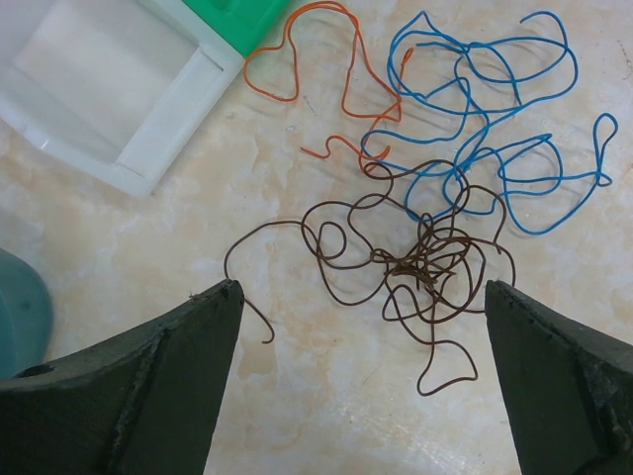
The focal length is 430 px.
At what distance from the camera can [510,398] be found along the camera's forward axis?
11.8 cm

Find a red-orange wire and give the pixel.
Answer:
(356, 60)

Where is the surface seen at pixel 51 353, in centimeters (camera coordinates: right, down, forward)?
(-20.3, 9.0, 35.1)

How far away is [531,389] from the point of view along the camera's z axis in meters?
0.10

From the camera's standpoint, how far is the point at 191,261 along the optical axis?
0.33 m

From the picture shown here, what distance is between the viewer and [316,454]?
1.007 ft

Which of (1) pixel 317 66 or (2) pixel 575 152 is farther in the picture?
(1) pixel 317 66

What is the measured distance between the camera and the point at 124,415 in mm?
82

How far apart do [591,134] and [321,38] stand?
0.20m

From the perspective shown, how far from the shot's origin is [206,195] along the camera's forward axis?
0.33 meters

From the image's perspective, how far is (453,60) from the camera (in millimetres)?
292

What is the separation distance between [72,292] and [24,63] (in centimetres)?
18.4

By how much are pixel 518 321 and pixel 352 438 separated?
0.23 meters

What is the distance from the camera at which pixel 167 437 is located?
0.323ft

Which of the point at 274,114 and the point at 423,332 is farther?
the point at 274,114

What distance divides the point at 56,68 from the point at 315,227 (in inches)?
9.45

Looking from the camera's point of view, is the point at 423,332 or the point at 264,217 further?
the point at 264,217

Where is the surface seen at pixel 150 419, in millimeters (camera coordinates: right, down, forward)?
(-34, 37, 91)
